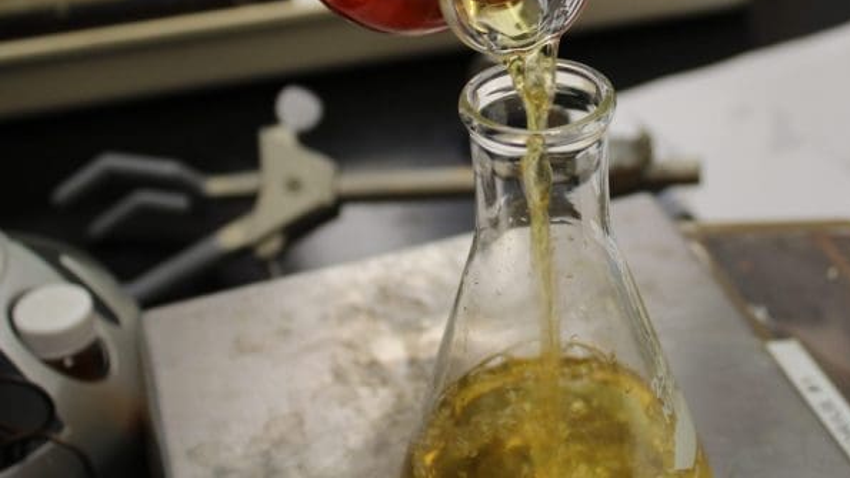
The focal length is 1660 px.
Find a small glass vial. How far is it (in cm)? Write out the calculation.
Location: (62, 330)
Edges: (30, 291), (100, 378)
Apparent span = √((100 − 30)² + (378 − 291)²) = 112 px
Real span ≈ 3.1 cm
Distance = focal length × real span ÷ apparent span = 1660 × 3.1 ÷ 112 = 45.9 cm
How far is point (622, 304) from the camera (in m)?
0.427
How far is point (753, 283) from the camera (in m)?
0.531
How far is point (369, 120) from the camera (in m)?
0.666
